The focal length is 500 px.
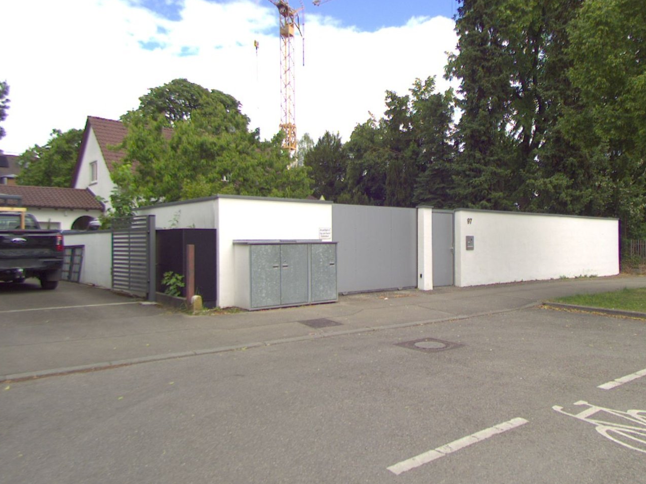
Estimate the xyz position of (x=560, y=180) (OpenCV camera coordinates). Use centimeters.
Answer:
(922, -230, 1868)

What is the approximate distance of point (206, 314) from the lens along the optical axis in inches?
353

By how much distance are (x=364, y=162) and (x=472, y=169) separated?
9642 mm

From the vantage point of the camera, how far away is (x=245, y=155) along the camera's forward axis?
2269cm

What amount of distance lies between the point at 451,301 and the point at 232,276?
486cm

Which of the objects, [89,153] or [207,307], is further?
[89,153]

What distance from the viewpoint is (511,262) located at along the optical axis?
15.6 metres

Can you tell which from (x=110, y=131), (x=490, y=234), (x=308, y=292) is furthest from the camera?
(x=110, y=131)

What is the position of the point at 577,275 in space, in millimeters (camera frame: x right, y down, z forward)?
(9426, 1210, 17824)

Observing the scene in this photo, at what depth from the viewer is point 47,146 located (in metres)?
38.8

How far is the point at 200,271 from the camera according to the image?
9.86 metres

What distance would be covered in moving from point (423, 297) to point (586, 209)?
14.8m

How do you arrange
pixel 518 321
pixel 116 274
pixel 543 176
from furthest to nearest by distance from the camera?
1. pixel 543 176
2. pixel 116 274
3. pixel 518 321

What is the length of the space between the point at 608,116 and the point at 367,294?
273 inches

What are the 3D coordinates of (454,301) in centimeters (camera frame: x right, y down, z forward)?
(299, 130, 1116)

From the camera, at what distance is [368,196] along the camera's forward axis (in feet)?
108

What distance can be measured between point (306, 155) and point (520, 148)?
1660 cm

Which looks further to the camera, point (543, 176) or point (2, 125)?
point (543, 176)

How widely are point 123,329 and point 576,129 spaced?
1131 centimetres

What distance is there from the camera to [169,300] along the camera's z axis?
9802 mm

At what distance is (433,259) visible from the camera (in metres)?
13.6

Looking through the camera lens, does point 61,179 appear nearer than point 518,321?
No

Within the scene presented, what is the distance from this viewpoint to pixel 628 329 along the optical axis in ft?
26.5
